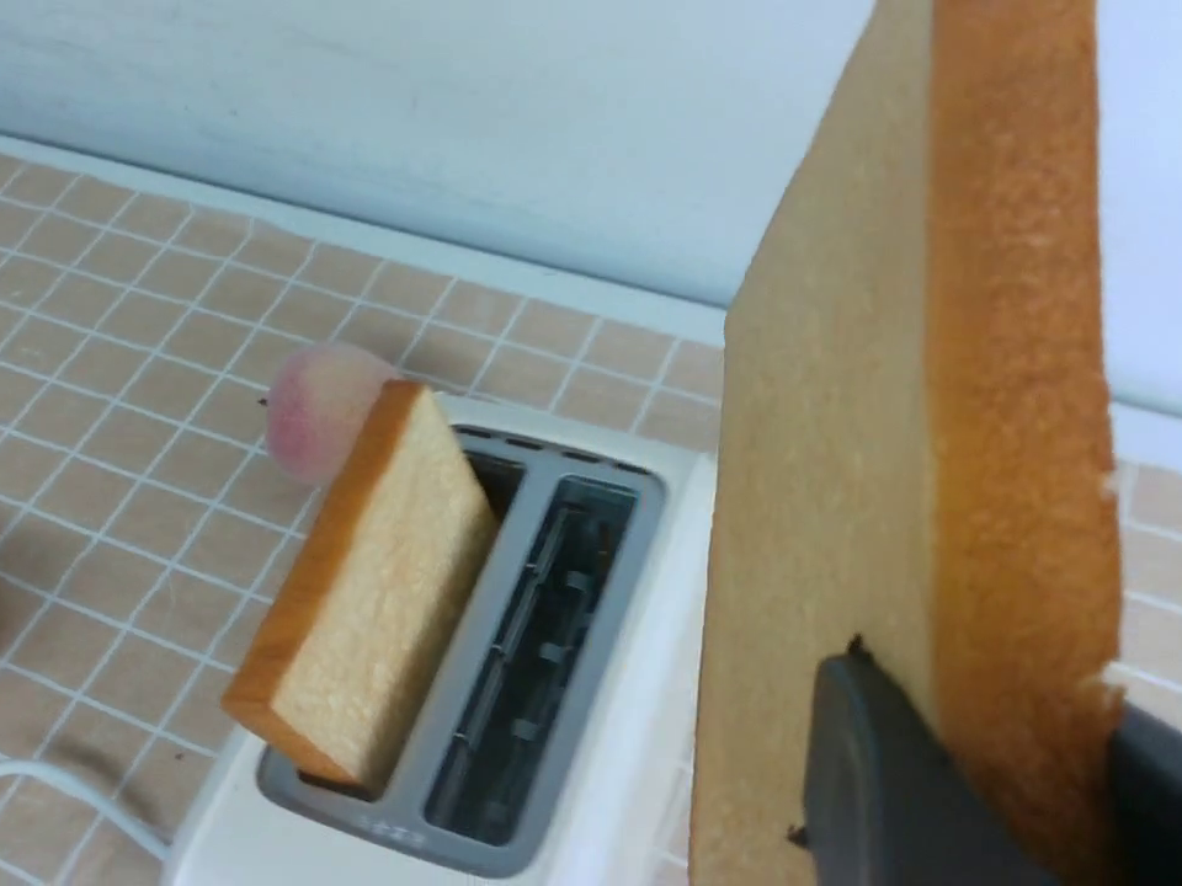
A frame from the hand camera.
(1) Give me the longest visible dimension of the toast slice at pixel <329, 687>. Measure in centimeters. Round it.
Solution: 11 centimeters.
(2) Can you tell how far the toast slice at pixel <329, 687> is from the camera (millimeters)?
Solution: 310 millimeters.
